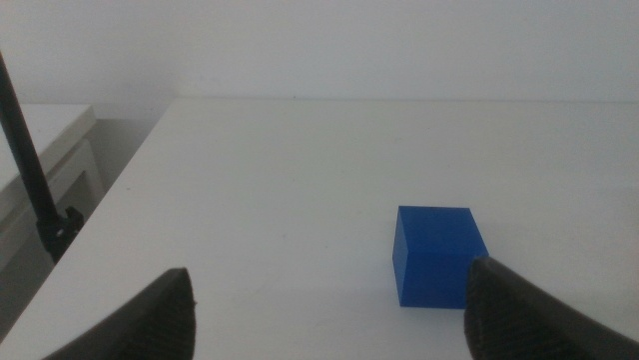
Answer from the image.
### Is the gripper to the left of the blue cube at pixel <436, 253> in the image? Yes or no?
Yes

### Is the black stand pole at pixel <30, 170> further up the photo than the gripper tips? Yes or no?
Yes

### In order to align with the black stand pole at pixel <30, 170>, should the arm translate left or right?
Left

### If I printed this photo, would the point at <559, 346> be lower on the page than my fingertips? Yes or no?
Yes

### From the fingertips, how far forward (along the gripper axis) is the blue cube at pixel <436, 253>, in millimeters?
147mm

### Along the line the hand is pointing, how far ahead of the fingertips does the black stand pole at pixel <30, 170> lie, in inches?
11.2in

